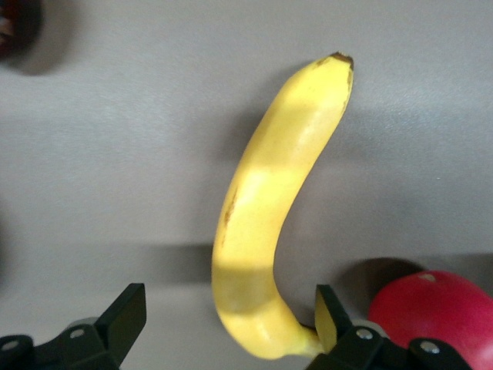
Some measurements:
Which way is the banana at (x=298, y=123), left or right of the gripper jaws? right
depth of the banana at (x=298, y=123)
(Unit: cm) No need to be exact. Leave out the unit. 15
